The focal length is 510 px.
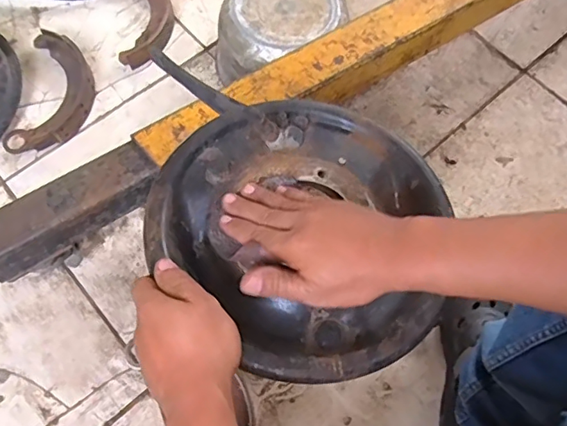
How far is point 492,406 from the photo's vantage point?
55.5 cm

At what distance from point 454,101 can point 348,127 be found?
0.448 metres

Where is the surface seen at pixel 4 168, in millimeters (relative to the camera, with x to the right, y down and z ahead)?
(-438, -70, 804)

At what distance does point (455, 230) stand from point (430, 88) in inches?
23.25

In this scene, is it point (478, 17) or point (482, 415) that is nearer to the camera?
point (482, 415)

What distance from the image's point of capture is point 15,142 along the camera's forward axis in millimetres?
802

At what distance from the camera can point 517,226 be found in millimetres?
336

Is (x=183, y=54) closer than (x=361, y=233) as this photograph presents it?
No

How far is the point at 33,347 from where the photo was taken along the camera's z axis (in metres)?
0.702

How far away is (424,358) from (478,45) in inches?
22.49

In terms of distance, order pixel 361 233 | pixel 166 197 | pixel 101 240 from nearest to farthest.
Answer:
pixel 361 233, pixel 166 197, pixel 101 240

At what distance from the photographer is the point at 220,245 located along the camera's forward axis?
1.429 feet

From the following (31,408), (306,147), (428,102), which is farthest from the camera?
(428,102)

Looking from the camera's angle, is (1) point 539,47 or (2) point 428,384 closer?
(2) point 428,384

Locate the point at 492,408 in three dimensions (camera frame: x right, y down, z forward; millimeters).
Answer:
(227, 213, 555)

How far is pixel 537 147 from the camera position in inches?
33.37

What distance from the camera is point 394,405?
686mm

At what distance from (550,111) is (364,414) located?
601mm

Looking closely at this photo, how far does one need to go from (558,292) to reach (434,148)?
1.803 ft

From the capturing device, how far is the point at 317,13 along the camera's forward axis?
0.785 m

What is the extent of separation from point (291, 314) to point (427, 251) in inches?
4.98

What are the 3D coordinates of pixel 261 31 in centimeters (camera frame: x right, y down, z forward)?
(-3.3, -27.3, 76.8)

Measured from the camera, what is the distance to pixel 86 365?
0.696m
